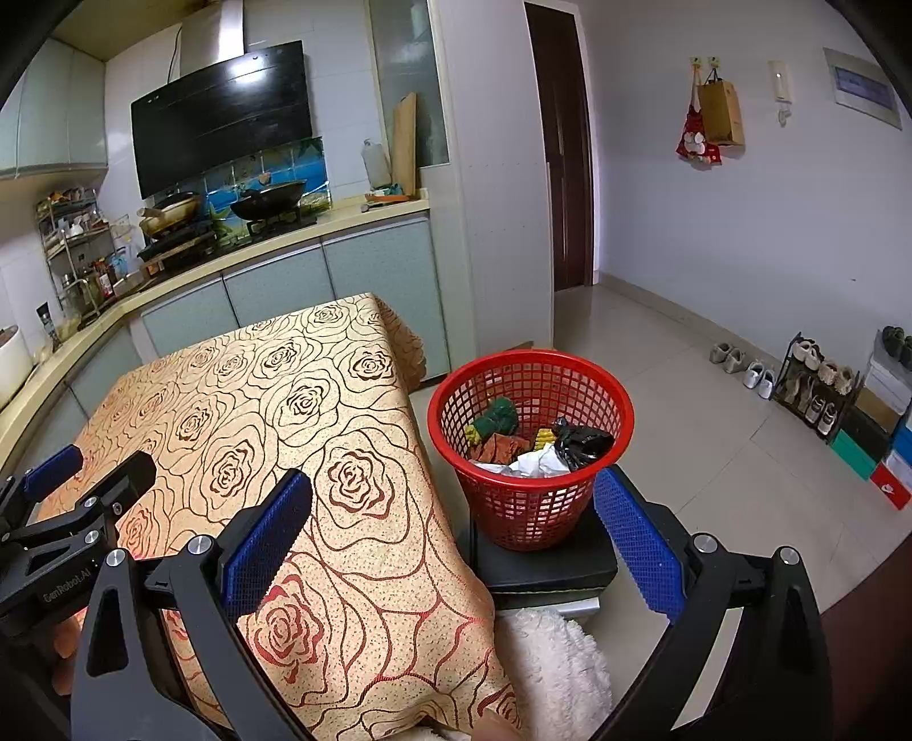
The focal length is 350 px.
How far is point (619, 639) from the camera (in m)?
0.578
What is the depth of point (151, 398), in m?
0.438
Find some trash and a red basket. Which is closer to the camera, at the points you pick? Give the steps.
Trash: pixel (501, 418), depth ≈ 42.0 cm
Red basket: pixel (520, 513), depth ≈ 31.2 cm
Depths: 31.2 < 42.0
Closer to the camera: red basket
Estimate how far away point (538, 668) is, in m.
0.226
